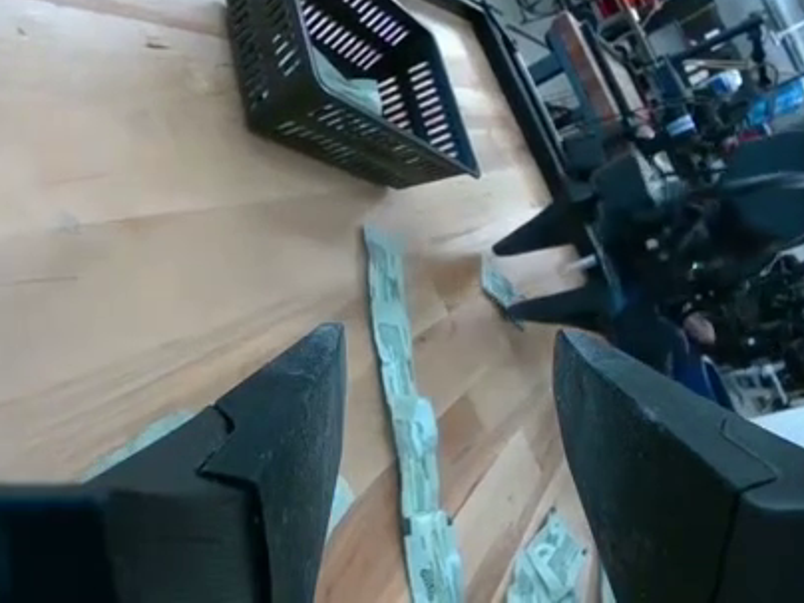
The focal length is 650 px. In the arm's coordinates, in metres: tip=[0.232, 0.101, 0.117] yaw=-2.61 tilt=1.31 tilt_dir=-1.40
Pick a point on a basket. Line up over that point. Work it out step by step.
Basket: at (347, 66)
Where the gripper would land: (45, 537)
Error right in the image ≈ 0.069 m
Error up in the image ≈ 0.313 m
Image right, in the arm's axes = (cos(yaw), sin(yaw)) = (cos(-2.61), sin(-2.61)) = (-0.862, -0.507)
Image up, in the arm's axes = (-sin(yaw), cos(yaw)) = (0.507, -0.862)
Move = error right × image right + error up × image up = 0.069 × (-0.862, -0.507) + 0.313 × (0.507, -0.862) = (0.099, -0.305) m
Target = tip + move = (0.232, 0.101) + (0.099, -0.305) = (0.331, -0.204) m
Length of the move = √(0.099² + (-0.305)²) = 0.321 m
Lined up before moving (within 0.02 m)? 0.321 ≥ 0.02, so no
